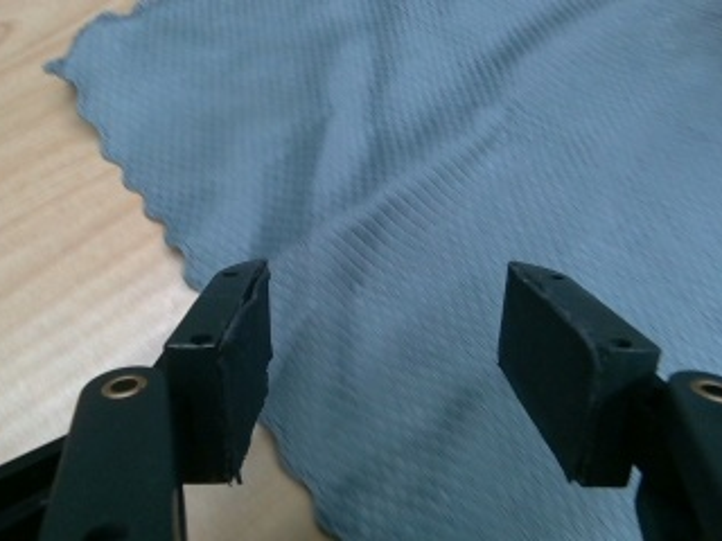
estimated depth of the spot at pixel (382,104) (mm) = 159
estimated depth of the spot at pixel (646,433) (mm) = 69
estimated depth of the spot at pixel (125,253) (mm) = 129
estimated depth of the spot at pixel (526,217) (mm) = 141
estimated depth of the spot at pixel (30,190) (mm) = 137
estimated depth of the spot at pixel (711,280) (mm) = 135
distance the spot at pixel (711,280) to the spot at pixel (526,217) (mm) = 51
straight-line distance the spot at pixel (125,253) to the spot at pixel (646,433) (mm) = 122
